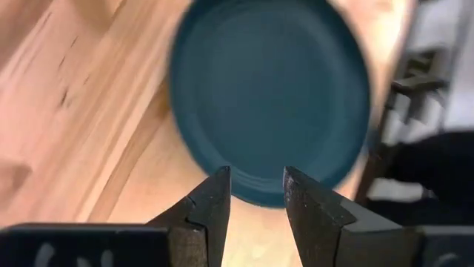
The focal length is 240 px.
How far must the arm move sideways so the gripper is aligned with the plate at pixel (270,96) in cm? Count right as positive.

2.3

How much approach distance remains between the fingertips and the plate in cm?

15.7

